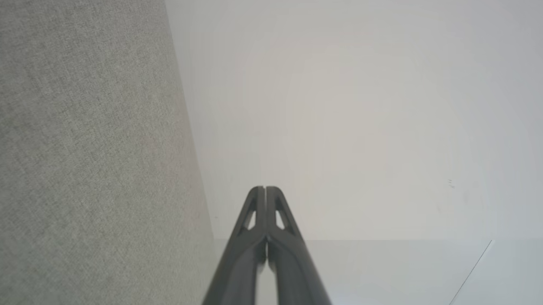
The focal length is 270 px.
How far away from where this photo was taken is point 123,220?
0.221 metres

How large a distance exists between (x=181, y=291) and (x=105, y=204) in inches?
8.25

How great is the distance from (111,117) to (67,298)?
0.129 meters

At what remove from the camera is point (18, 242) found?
0.133 m

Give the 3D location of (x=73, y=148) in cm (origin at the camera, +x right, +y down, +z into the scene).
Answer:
(-13.0, -0.3, 17.0)

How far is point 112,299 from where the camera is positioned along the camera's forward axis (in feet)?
0.671

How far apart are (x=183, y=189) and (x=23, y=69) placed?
0.853ft

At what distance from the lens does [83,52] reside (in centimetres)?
18.0

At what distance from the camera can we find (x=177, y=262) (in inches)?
13.43

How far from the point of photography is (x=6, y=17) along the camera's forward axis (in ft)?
0.414

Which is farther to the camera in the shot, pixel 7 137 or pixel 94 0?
pixel 94 0

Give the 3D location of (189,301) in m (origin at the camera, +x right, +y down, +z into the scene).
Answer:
(-0.120, 0.217, 0.384)

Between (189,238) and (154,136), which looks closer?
(154,136)

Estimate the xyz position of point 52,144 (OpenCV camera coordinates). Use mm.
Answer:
(-131, -5, 154)

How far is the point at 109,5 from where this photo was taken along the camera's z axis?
212 mm

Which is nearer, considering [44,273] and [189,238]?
[44,273]

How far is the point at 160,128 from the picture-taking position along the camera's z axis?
30.1 centimetres

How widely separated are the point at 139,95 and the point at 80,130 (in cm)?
8.9

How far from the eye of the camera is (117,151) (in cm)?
21.5

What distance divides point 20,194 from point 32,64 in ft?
0.236

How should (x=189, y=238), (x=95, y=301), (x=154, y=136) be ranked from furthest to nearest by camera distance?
(x=189, y=238) > (x=154, y=136) > (x=95, y=301)

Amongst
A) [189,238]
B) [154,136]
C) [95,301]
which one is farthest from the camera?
[189,238]

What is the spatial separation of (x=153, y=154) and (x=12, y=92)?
0.153m
